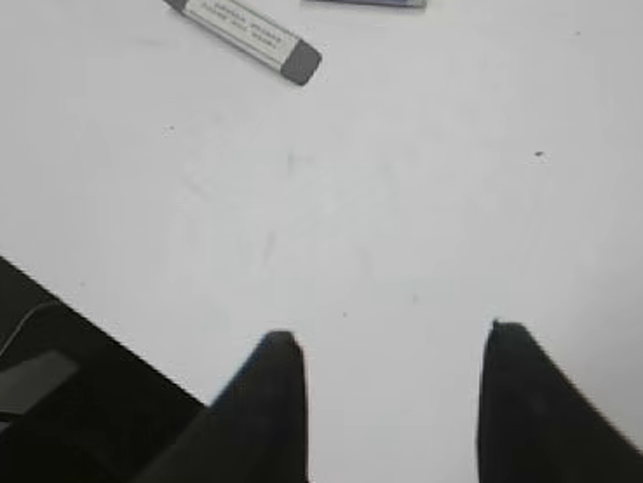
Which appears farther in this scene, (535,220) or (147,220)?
(147,220)

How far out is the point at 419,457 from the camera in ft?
1.04

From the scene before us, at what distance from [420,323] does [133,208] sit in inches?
4.72

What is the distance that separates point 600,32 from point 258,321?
0.17 m

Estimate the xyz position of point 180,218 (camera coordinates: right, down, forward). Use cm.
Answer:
(-5.4, -0.9, 33.7)

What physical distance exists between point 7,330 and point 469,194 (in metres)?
0.92

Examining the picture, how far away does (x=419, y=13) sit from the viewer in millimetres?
324

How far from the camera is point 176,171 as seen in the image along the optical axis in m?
0.34

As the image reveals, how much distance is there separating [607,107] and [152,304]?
0.19 m

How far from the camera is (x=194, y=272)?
33.5cm

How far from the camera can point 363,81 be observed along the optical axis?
1.070 ft

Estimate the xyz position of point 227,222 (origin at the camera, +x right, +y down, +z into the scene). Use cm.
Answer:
(-3.6, -0.7, 33.3)

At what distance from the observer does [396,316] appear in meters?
0.32

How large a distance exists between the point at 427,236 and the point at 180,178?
0.10 meters

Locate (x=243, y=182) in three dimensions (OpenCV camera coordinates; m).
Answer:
(-0.030, -0.023, 0.333)

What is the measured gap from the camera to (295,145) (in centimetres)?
33.0

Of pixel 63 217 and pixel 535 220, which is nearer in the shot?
pixel 535 220

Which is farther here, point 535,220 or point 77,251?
point 77,251

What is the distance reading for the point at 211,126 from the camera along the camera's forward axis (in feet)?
1.10

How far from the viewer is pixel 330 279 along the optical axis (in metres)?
0.33

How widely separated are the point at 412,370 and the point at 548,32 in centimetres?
13.7
